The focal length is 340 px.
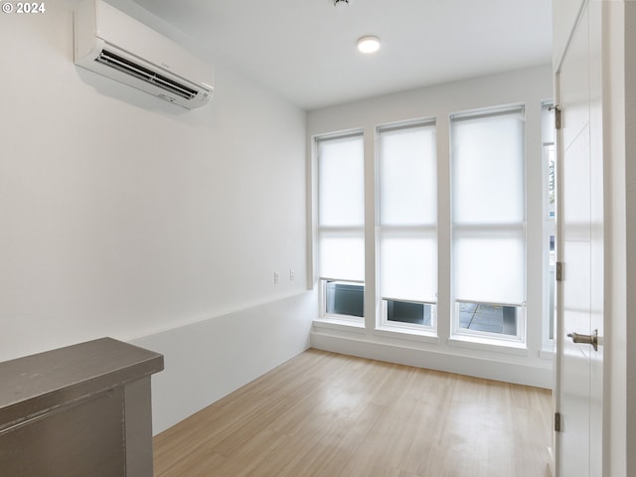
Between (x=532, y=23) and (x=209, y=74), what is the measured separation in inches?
93.7

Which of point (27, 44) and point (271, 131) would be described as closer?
point (27, 44)

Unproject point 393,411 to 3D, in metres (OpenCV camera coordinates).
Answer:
(0.59, 1.37, 2.67)

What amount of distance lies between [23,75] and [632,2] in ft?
8.16

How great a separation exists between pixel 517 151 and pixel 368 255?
1.80 metres

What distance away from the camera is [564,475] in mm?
1623

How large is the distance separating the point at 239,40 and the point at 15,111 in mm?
1607

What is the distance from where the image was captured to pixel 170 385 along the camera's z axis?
245 centimetres

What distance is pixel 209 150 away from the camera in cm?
285

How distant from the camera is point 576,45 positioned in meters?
1.38

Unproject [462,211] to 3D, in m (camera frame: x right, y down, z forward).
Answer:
(1.48, -0.28, 3.47)

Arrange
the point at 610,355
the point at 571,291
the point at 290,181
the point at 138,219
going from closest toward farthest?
the point at 610,355
the point at 571,291
the point at 138,219
the point at 290,181

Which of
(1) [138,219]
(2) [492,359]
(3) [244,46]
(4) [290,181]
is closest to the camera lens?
(1) [138,219]

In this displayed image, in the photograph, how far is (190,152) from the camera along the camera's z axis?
268 centimetres

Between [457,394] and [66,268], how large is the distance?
3098 mm

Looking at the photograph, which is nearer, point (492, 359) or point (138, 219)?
point (138, 219)

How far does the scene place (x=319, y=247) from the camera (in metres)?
4.30

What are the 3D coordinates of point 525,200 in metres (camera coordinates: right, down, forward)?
(1.96, -0.36, 3.20)

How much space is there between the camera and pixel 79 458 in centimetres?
98

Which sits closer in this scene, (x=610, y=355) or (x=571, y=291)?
(x=610, y=355)

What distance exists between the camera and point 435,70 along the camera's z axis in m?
3.17

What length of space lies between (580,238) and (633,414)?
711 mm

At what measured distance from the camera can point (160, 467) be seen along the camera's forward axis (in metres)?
2.04
